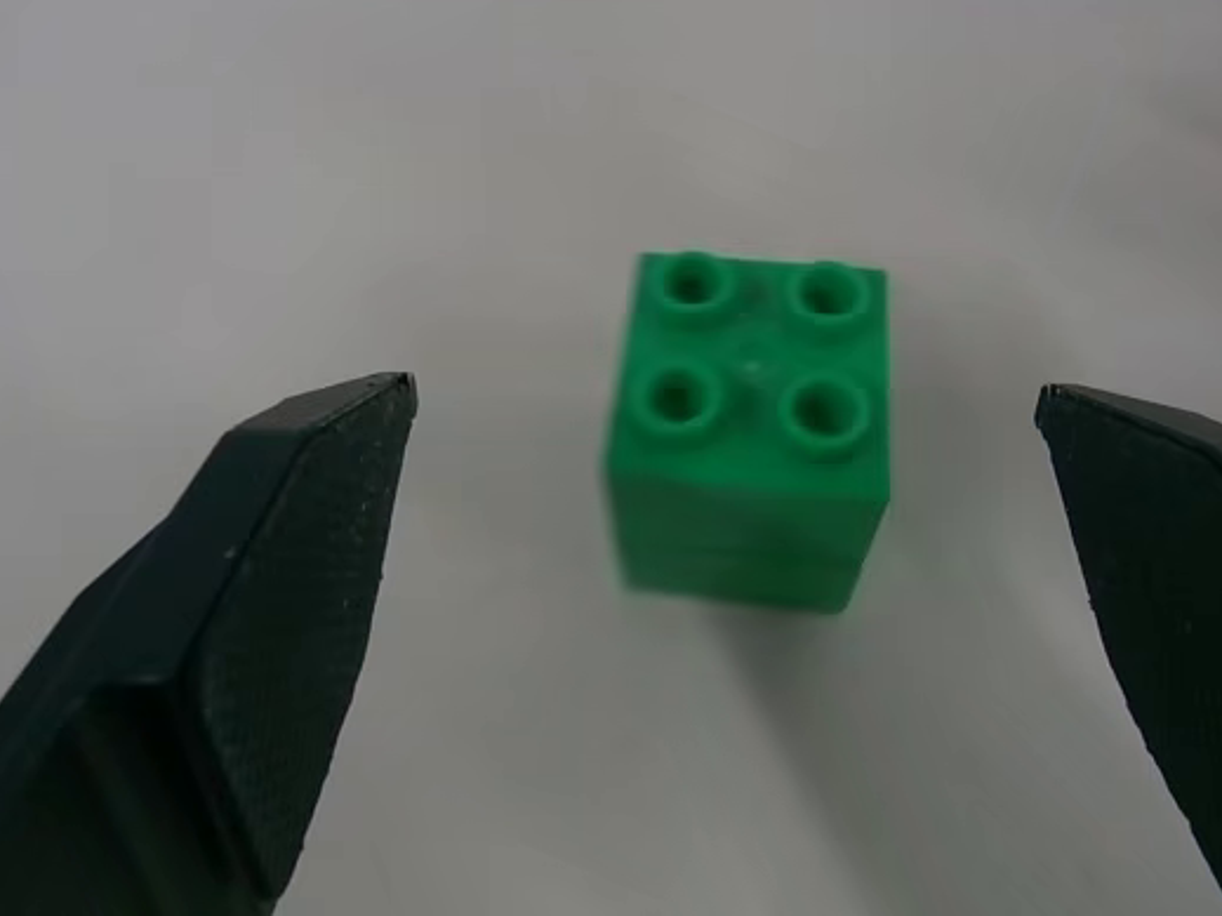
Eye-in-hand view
(1) I need the width of the green cube.
Solution: about 3.1cm
(2) Give the true size of the green cube along its longest axis.
Solution: about 4.4cm
